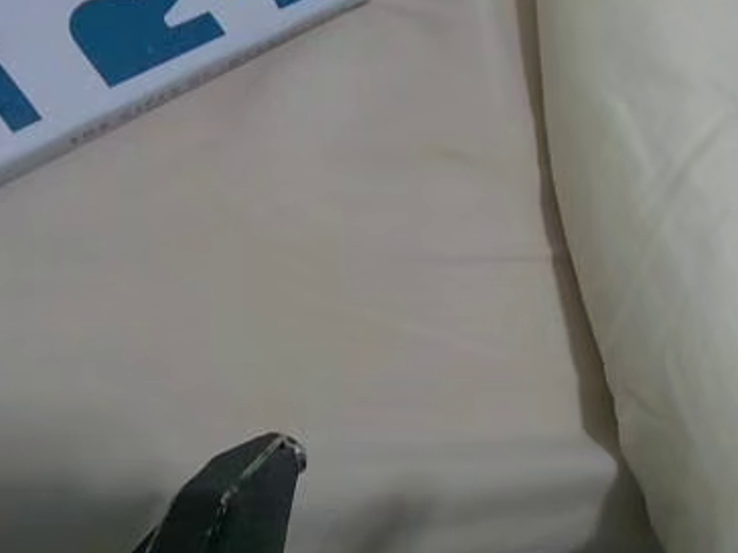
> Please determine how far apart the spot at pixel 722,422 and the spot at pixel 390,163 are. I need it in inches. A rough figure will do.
5 in
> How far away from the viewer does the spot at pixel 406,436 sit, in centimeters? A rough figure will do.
24 cm
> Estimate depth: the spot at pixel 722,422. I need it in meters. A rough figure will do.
0.21 m
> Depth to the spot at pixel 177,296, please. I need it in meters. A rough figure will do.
0.23 m
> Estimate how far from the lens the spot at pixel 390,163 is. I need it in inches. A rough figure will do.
11 in
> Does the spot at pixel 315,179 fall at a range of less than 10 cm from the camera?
No
